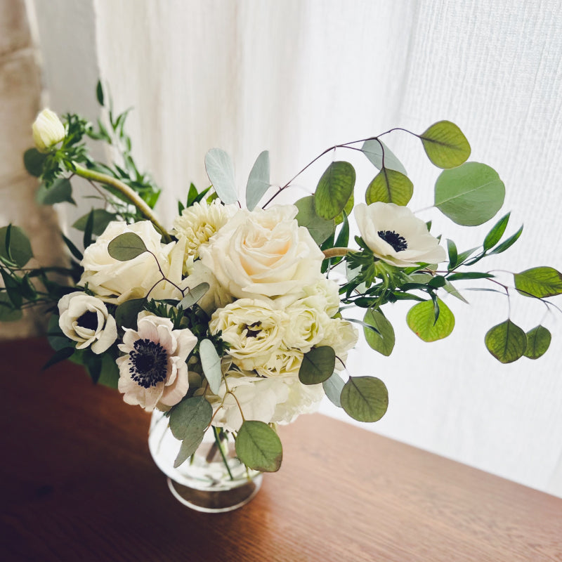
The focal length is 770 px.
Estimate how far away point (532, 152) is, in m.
0.73
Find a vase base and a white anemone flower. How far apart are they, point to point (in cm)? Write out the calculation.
Vase base: at (216, 496), depth ≈ 77.8 cm
White anemone flower: at (154, 363), depth ≈ 56.8 cm
Difference across the image ≈ 15.9 cm
Depth difference = 77.8 − 56.8 = 21.0 cm
Straight-line distance = √(difference across the image² + depth difference²) = √(15.9² + 21.0²) = 26.3 cm
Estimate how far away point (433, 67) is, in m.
0.73
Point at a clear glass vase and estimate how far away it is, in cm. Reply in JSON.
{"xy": [203, 471], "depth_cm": 76.0}
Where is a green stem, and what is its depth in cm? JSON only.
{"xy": [126, 193], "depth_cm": 72.1}
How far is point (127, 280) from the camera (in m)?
0.61
